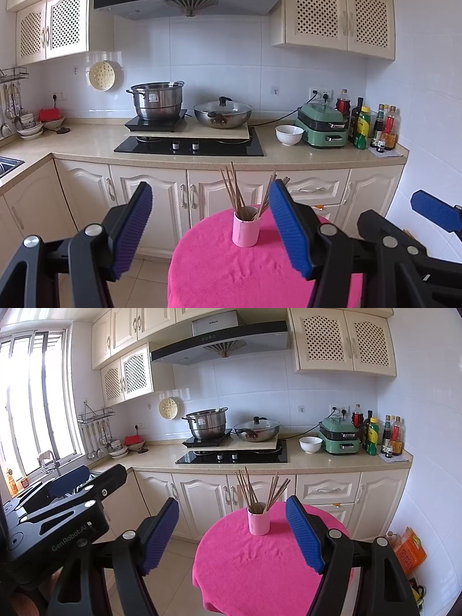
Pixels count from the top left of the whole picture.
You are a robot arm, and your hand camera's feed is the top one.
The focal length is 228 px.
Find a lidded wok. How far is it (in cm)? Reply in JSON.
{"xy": [222, 113], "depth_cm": 112.6}
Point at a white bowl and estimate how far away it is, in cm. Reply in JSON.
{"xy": [289, 135], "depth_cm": 111.5}
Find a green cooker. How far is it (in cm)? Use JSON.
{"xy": [322, 126], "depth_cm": 106.4}
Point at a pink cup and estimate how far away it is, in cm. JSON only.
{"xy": [245, 229], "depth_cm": 60.0}
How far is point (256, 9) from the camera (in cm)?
115.8
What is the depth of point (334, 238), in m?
0.070
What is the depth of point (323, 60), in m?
1.366
